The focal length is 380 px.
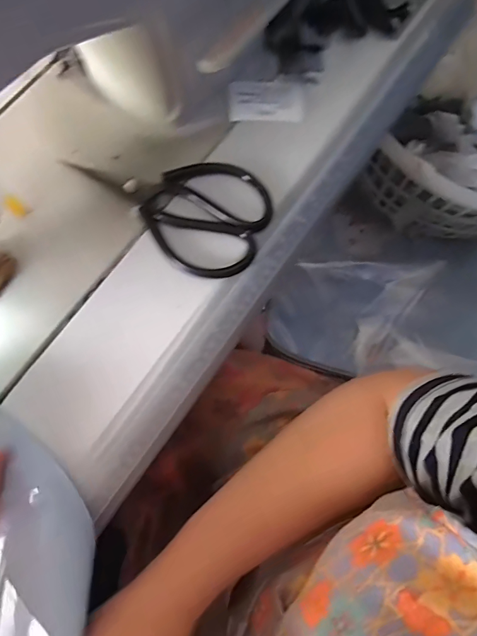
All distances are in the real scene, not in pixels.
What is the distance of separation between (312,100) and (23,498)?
1.335ft

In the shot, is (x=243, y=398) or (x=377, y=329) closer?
(x=243, y=398)

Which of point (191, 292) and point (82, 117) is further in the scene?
point (82, 117)

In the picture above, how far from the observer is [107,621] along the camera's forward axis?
9.02 inches

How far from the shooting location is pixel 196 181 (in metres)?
0.33

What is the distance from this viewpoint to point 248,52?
36.8 cm

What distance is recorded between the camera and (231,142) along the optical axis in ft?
1.13

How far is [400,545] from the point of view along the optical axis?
194 millimetres

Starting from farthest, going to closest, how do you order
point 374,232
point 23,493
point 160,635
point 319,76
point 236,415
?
point 374,232 → point 236,415 → point 319,76 → point 23,493 → point 160,635

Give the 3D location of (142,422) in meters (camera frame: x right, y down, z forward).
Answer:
(-0.074, 0.081, 0.294)

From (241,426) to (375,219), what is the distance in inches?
22.34

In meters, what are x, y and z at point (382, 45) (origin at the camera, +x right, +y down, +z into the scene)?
(0.142, -0.269, 0.376)

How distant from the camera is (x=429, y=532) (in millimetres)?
186

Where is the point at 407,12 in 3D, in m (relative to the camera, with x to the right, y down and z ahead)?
(0.174, -0.314, 0.391)

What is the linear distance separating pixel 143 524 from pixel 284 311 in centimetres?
44.5

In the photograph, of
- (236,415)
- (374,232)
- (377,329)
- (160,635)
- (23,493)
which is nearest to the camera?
(160,635)

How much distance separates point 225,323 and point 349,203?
584mm

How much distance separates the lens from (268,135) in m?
0.35

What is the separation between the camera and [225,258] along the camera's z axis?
0.32 meters

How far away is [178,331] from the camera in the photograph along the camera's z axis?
0.31 meters

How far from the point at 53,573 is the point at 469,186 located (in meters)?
0.58

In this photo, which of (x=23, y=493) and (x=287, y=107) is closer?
(x=23, y=493)

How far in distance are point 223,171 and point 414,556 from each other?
0.30m
